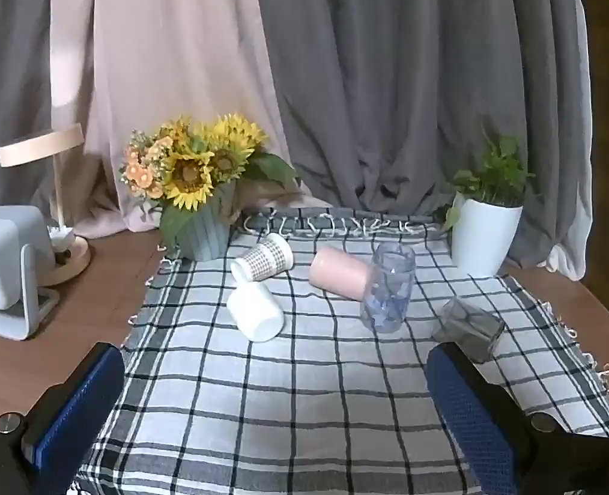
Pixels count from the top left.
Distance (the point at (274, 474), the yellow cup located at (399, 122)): No yellow cup visible.
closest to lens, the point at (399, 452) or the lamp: The point at (399, 452).
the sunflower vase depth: 55.5 cm.
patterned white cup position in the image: (262, 256)
